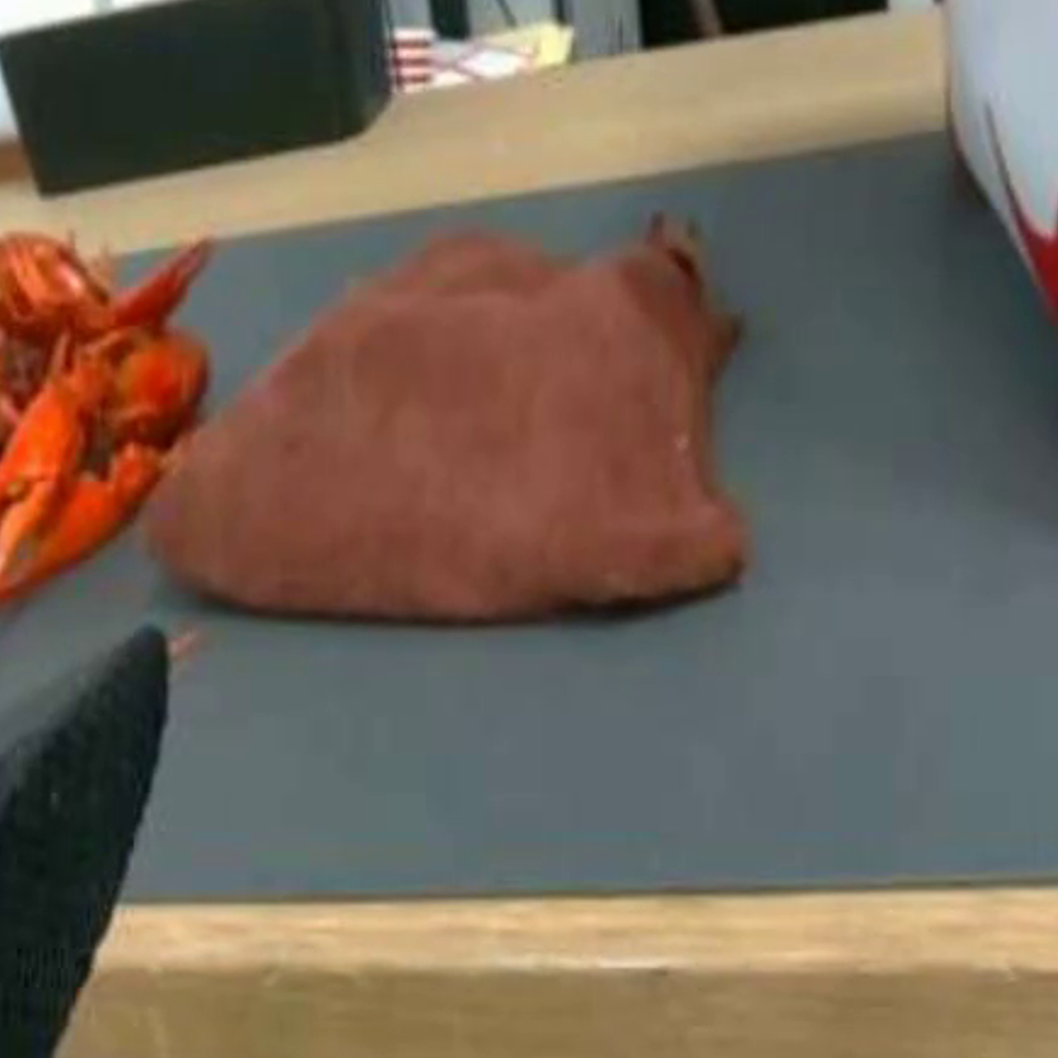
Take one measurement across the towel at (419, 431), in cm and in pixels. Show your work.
True size: about 15.4 cm
Edges: (177, 449), (713, 410)
Size in the image = sqrt((713 - 177)^2 + (449 - 410)^2) = 537 px
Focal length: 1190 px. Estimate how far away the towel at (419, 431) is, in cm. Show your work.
Distance = focal length * true size / size in the image = 1190 * 15.4 / 537 = 34.1 cm
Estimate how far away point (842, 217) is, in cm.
48.2
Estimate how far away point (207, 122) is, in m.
0.770
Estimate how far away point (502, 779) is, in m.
0.253
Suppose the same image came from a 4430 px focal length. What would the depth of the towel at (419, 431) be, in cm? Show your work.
Distance = focal length * true size / size in the image = 4430 * 15.4 / 537 = 127.0 cm
